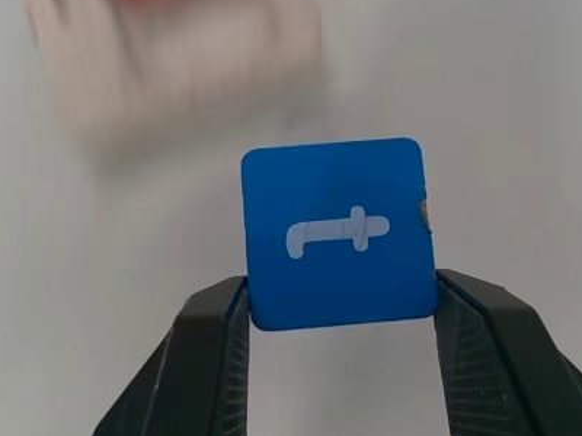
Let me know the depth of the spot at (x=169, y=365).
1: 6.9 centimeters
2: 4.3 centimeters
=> 1: 6.9 centimeters
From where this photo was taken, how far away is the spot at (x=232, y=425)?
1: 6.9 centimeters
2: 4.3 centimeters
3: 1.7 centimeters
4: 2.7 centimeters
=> 1: 6.9 centimeters
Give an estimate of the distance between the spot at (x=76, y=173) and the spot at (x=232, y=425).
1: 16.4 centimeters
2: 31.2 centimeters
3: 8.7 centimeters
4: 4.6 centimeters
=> 3: 8.7 centimeters
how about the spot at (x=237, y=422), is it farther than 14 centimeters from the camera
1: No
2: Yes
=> 1: No
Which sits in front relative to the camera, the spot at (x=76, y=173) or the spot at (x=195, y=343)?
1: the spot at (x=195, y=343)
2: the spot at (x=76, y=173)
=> 1: the spot at (x=195, y=343)
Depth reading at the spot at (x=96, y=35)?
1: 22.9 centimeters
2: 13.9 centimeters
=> 2: 13.9 centimeters
